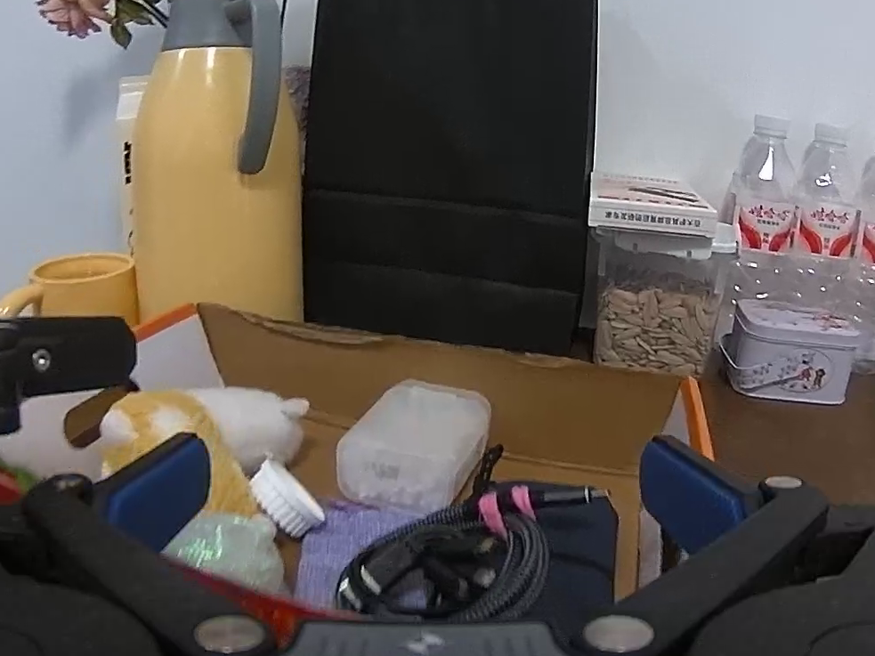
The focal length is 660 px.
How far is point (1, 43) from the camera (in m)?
0.814
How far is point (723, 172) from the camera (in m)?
0.582
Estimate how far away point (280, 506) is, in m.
0.288
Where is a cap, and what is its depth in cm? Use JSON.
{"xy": [279, 490], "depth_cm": 29.0}
